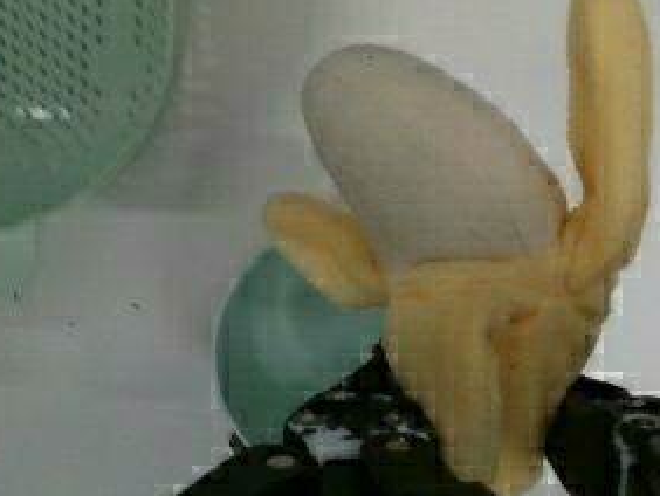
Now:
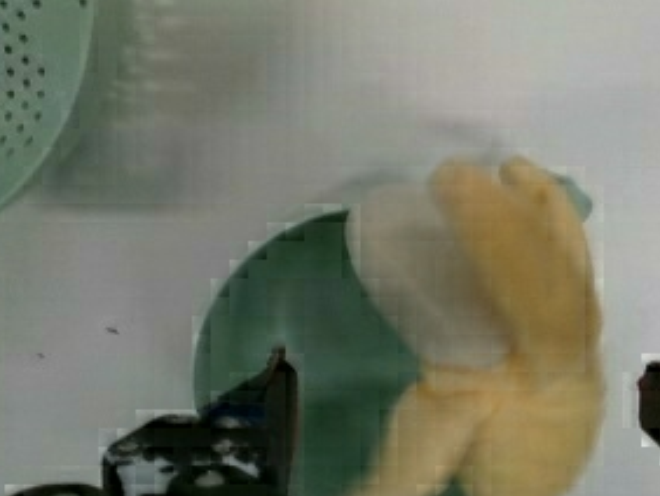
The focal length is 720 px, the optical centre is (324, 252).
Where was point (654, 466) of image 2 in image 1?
hidden
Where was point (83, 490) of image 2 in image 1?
on the gripper
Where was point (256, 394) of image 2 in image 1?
on the gripper
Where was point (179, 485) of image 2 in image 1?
on the gripper
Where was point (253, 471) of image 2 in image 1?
on the gripper
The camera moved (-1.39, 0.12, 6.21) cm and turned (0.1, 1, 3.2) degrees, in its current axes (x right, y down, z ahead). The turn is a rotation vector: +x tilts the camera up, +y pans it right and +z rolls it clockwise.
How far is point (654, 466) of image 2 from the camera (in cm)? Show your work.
Same point in image 1: hidden, so can't triangulate
Estimated depth ≈ 29.7 cm
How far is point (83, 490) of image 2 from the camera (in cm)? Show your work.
Same point in image 1: it moves with the camera, so can't triangulate
Estimated depth ≈ 9.6 cm
